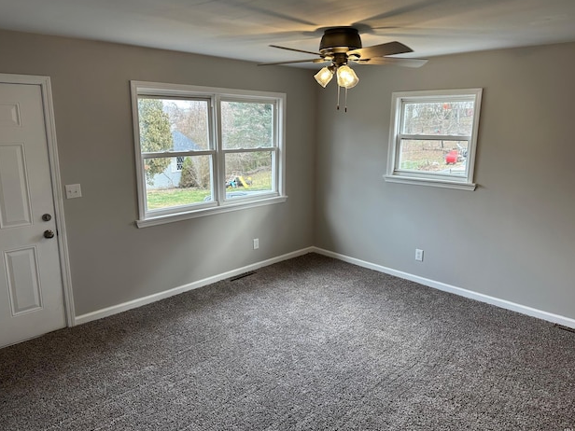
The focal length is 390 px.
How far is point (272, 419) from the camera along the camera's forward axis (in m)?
2.31

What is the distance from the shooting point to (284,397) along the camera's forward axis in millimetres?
2492

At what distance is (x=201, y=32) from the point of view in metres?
2.74

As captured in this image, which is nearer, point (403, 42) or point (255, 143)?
point (403, 42)

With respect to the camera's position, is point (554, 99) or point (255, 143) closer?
point (554, 99)

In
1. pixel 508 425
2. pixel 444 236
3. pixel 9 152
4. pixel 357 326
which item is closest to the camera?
pixel 508 425

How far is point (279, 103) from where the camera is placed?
4.57 metres

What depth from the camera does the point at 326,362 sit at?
2.87 metres

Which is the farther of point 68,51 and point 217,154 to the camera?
point 217,154

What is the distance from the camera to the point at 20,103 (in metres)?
2.85

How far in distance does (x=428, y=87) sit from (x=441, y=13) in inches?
70.0

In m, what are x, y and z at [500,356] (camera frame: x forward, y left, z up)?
(2.94, -1.59, -1.05)

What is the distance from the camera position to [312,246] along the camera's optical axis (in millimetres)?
5361

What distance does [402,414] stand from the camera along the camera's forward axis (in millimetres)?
2348

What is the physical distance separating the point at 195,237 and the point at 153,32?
199cm

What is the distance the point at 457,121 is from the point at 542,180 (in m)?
0.94

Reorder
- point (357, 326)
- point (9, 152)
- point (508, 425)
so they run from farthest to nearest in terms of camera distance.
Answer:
point (357, 326) → point (9, 152) → point (508, 425)

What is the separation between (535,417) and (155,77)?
375cm

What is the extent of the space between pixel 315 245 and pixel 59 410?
3533 mm

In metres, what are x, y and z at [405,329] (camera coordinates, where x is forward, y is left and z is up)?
(3.32, -0.99, -0.96)

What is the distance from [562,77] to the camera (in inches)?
123

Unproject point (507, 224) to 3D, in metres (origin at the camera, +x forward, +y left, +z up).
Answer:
(3.60, -2.01, -0.08)

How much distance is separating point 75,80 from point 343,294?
3.04m
